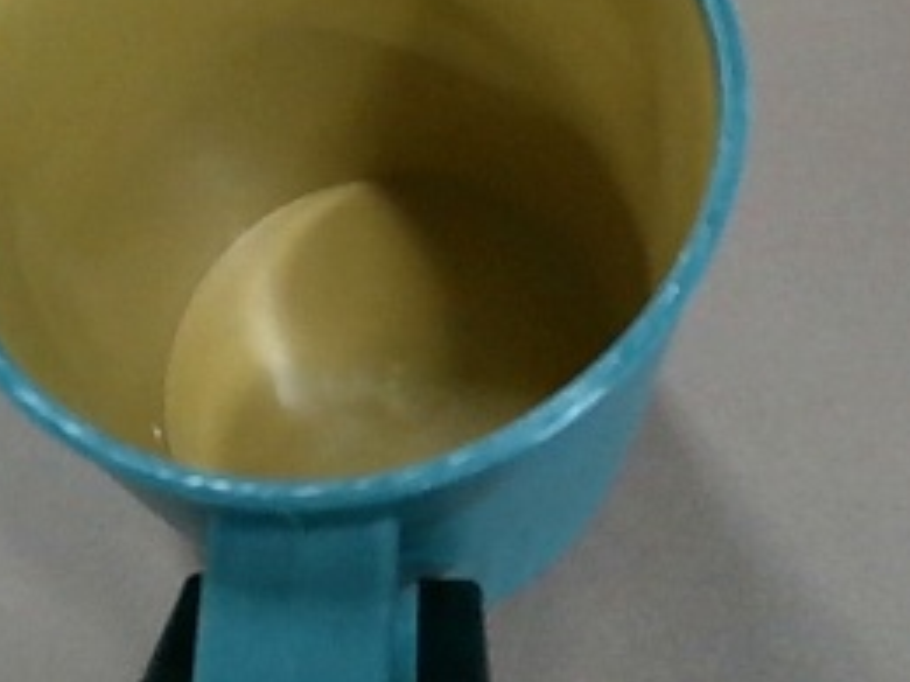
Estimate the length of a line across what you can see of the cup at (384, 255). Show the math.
Physical size ~ 7.1 cm
Edge pixels: (51, 430), (742, 68)
Size in pixels = sqrt((742 - 51)**2 + (430 - 68)**2) = 780 px
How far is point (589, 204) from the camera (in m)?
0.20
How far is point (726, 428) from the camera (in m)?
0.21
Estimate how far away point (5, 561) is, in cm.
20.9
